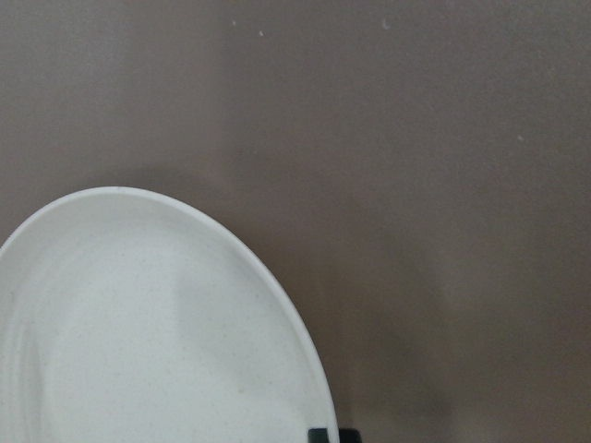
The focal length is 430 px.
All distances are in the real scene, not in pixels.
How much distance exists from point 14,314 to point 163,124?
0.415 ft

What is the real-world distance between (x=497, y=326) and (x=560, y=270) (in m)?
0.028

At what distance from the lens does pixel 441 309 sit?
6.16 inches

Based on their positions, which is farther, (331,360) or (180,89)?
(180,89)

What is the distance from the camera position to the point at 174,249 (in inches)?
7.51

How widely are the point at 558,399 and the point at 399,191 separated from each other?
88 mm

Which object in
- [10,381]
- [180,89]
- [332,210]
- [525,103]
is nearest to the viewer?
[525,103]

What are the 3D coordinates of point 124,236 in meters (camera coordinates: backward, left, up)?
(-0.198, 0.080, -0.008)

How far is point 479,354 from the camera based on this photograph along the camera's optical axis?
0.499ft

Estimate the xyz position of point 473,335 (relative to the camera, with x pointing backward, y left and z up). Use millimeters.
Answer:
(-153, -63, -41)

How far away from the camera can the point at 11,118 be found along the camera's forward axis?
9.39 inches

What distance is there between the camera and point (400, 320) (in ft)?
0.531

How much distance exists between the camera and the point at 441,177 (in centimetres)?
15.5

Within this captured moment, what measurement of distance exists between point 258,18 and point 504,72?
0.100m

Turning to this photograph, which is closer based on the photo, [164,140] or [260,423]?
[260,423]

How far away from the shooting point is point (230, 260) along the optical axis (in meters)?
0.182

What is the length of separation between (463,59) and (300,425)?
0.153 metres

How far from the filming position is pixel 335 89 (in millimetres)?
169

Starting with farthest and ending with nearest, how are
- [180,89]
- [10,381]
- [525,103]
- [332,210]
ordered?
[10,381], [180,89], [332,210], [525,103]

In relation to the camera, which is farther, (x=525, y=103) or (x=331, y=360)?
(x=331, y=360)

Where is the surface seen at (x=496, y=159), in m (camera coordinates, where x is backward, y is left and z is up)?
(-0.149, -0.070, 0.021)

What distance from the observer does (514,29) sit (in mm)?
146

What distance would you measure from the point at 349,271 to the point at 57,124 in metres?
0.173
